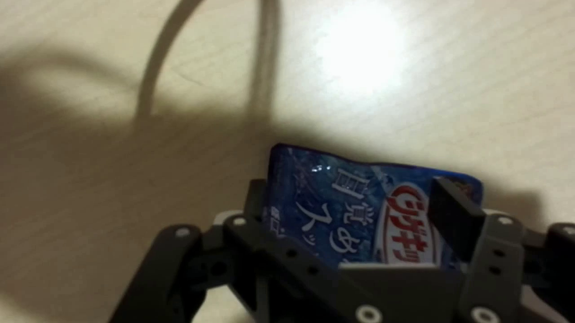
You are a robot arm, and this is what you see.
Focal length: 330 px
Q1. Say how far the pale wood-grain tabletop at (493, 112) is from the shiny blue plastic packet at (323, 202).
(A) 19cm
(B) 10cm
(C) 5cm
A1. B

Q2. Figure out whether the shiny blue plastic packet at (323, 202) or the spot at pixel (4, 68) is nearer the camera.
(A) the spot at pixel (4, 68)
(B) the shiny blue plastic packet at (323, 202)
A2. B

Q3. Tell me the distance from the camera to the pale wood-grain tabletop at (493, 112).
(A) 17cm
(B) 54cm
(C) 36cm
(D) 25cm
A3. A

